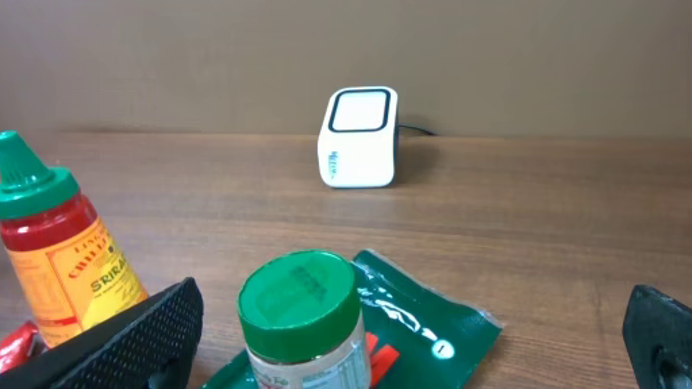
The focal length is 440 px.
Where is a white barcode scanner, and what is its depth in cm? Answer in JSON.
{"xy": [358, 126], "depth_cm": 52.4}
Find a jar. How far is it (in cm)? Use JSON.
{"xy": [299, 301], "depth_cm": 23.2}
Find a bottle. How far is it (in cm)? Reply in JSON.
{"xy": [73, 272], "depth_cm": 25.3}
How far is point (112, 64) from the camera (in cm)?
70.4
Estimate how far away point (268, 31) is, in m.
0.628
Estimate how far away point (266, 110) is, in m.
0.688
